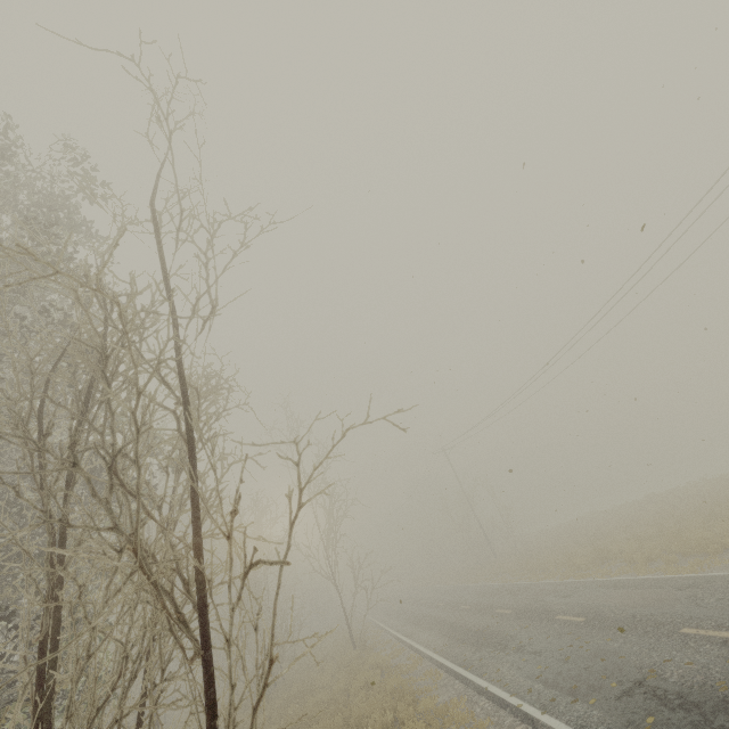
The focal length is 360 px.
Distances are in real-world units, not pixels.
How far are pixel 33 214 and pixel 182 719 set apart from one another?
95.7 ft

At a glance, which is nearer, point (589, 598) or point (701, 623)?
point (701, 623)

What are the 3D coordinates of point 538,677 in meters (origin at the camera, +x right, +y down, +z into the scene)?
(4.17, 7.51, 8.76)

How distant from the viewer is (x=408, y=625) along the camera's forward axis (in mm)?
21969

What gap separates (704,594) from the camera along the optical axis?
30.6 ft

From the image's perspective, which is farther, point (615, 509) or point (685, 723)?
point (615, 509)

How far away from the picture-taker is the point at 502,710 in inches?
330

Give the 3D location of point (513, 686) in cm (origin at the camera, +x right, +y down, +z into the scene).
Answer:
(366, 792, 897)

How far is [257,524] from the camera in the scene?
24234 millimetres

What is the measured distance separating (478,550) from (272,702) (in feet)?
88.9

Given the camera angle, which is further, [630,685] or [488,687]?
[488,687]

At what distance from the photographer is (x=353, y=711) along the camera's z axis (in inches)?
428

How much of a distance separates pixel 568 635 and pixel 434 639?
26.5 ft

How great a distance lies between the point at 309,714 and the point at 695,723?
12356mm

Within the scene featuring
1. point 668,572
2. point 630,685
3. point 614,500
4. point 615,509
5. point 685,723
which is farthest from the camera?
point 614,500

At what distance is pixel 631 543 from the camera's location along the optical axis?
55.0ft

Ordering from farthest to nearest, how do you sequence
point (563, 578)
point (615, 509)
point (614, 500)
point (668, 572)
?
point (614, 500)
point (615, 509)
point (563, 578)
point (668, 572)

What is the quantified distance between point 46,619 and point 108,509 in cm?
123

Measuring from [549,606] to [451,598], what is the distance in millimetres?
12856

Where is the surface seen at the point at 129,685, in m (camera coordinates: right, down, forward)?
(-2.24, 3.06, 3.48)

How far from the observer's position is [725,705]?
5414 mm

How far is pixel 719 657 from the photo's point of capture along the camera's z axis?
256 inches
